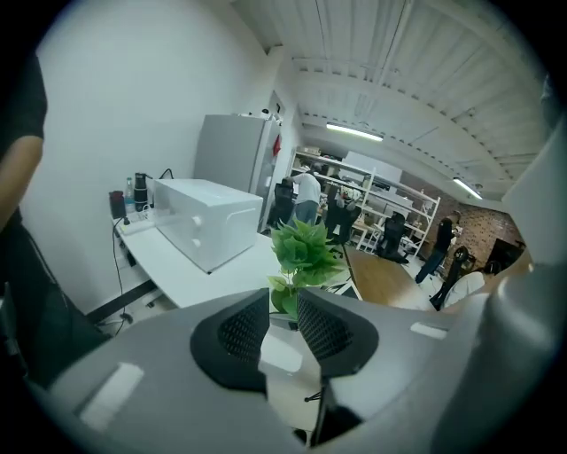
The estimated depth of the spot at pixel (223,151) from the camera is 78cm.
The straight-line distance between the spot at pixel (223,151) and the spot at pixel (332,110) is 269cm.
Looking through the camera, the spot at pixel (332,110) is about 215cm away.
Of the spot at pixel (383,217) and the spot at pixel (385,255), the lower depth value goes to the spot at pixel (385,255).
